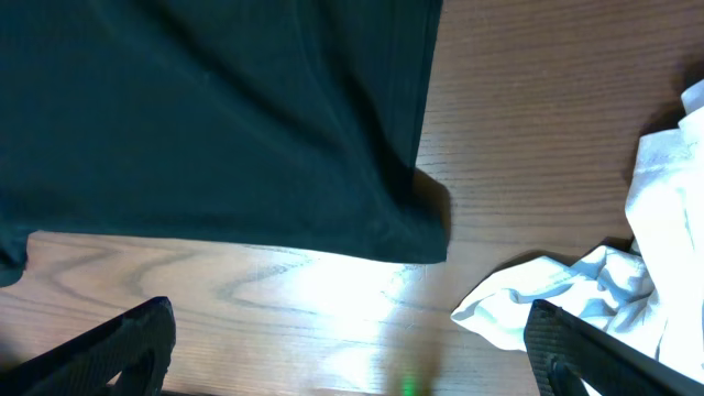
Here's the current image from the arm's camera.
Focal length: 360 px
Q: how far are the fingertips from the dark fabric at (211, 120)?
[1] 0.11 m
[2] 0.20 m
2
Give the distance from the end effector fingertips to the cloth at (631, 293).
[1] 0.50 m
[2] 0.23 m
2
